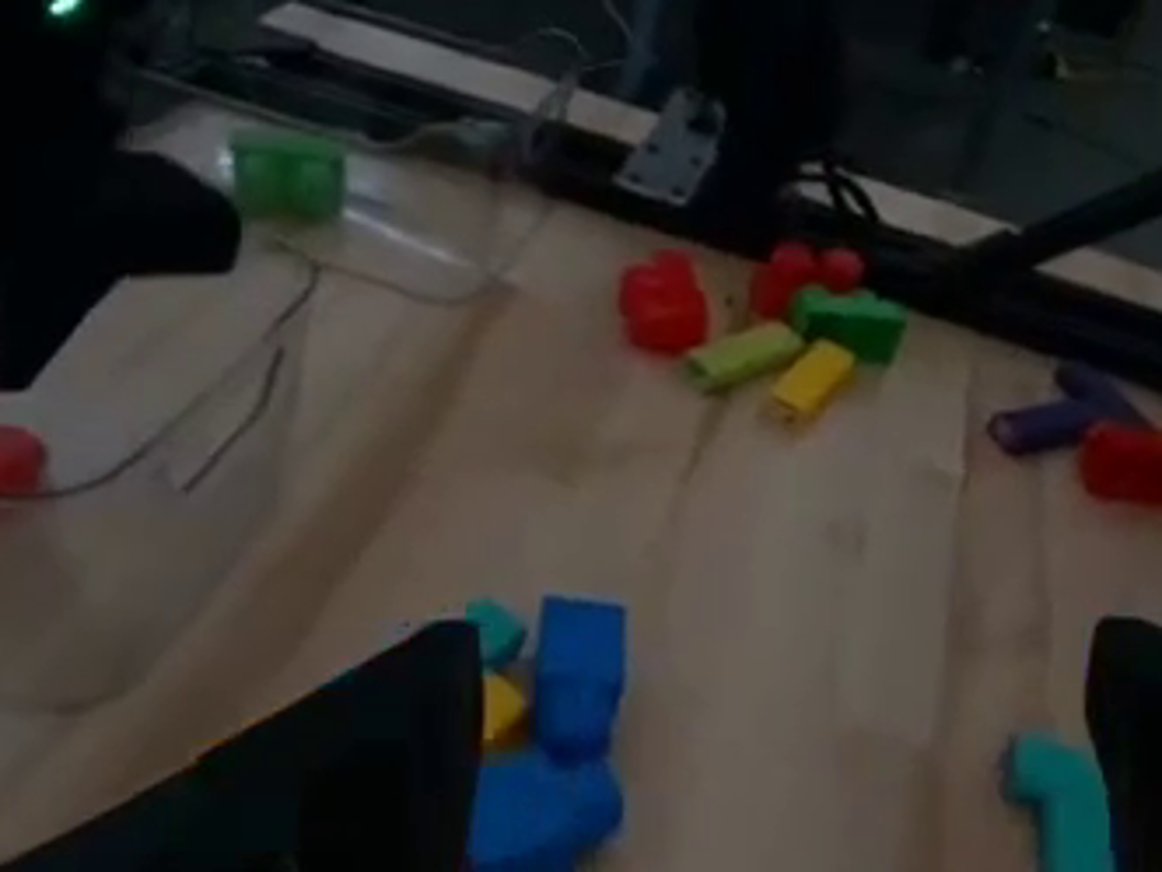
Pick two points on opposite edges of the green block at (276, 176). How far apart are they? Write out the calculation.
Real size ≈ 6.1 cm
Edge pixels: (232, 176), (344, 176)
Apparent size = 344 - 232 = 112 px
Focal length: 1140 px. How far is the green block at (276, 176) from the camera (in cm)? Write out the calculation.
Depth = focal length * real size / apparent size = 1140 * 6.1 / 112 = 62.1 cm
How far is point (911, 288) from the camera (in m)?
0.73
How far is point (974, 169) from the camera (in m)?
3.08
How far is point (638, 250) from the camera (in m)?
0.72
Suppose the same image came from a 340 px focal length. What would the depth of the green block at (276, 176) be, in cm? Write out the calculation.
Depth = focal length * real size / apparent size = 340 * 6.1 / 112 = 18.5 cm
